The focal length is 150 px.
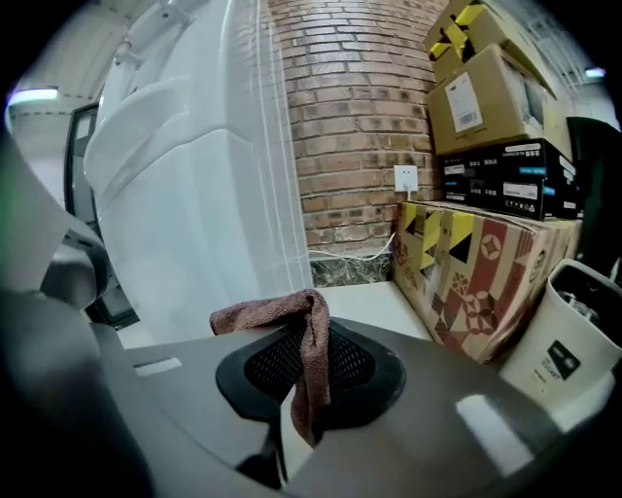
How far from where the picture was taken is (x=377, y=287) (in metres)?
0.512

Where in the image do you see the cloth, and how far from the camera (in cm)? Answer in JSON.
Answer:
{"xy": [314, 340], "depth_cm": 8.5}

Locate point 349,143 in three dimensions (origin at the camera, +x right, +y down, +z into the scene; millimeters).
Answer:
(115, -325, 408)

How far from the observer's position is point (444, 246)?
0.236 metres

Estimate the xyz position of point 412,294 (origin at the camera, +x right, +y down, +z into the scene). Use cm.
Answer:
(29.7, 14.7, 38.0)

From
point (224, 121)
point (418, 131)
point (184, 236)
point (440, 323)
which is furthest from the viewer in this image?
point (418, 131)

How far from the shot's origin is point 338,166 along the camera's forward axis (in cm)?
43.6

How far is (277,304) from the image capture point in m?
0.094

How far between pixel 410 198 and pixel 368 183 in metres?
0.160

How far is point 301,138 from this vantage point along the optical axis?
1.361 feet

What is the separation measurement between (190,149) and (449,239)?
37.3 centimetres

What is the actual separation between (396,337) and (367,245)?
1.552 feet

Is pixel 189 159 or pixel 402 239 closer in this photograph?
pixel 189 159

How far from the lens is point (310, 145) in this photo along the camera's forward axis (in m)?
0.421

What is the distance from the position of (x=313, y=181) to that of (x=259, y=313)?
1.473ft

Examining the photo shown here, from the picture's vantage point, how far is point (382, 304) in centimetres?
42.6

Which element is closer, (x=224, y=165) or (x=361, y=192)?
(x=224, y=165)

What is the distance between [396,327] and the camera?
1.100 feet
